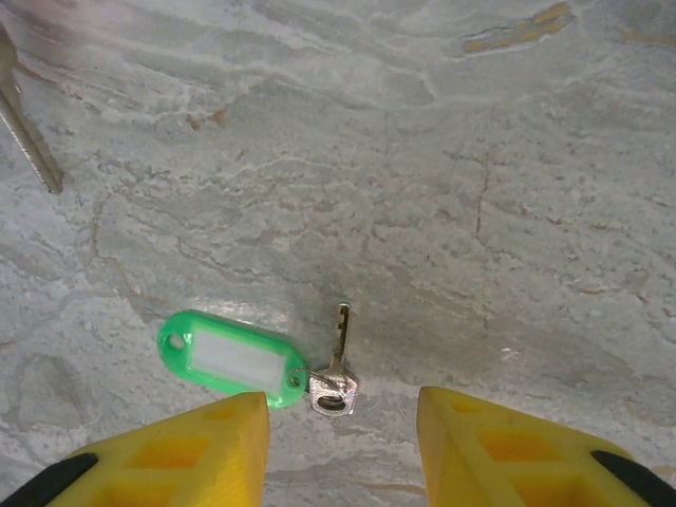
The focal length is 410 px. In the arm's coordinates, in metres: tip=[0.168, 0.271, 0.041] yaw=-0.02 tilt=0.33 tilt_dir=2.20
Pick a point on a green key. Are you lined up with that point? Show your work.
Green key: pixel (231, 358)
Spot straight below the gripper: (362, 358)
Error right in the image ≈ -0.039 m
Error up in the image ≈ -0.001 m
Image right, in the arm's axes = (cos(yaw), sin(yaw)) = (cos(-0.02), sin(-0.02)) = (1.000, -0.020)
Image up, in the arm's axes = (-sin(yaw), cos(yaw)) = (0.020, 1.000)
Move = error right × image right + error up × image up = -0.039 × (1.000, -0.020) + (-0.001) × (0.020, 1.000) = (-0.039, 0.000) m
New position = tip + move = (0.168, 0.271) + (-0.039, 0.000) = (0.129, 0.271) m
Distance to move = √((-0.039)² + 0.000²) = 0.039 m
Lined up (within 0.02 m)? 0.039 ≥ 0.02, so no
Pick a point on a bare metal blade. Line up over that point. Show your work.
Bare metal blade: pixel (25, 132)
Spot straight below the gripper: (362, 358)
Error right in the image ≈ -0.099 m
Error up in the image ≈ 0.068 m
Image right, in the arm's axes = (cos(yaw), sin(yaw)) = (cos(-0.02), sin(-0.02)) = (1.000, -0.020)
Image up, in the arm's axes = (-sin(yaw), cos(yaw)) = (0.020, 1.000)
Move = error right × image right + error up × image up = -0.099 × (1.000, -0.020) + 0.068 × (0.020, 1.000) = (-0.098, 0.070) m
New position = tip + move = (0.168, 0.271) + (-0.098, 0.070) = (0.070, 0.341) m
Distance to move = √((-0.098)² + 0.070²) = 0.120 m
Already lined up (within 0.02 m)? 0.120 ≥ 0.02, so no
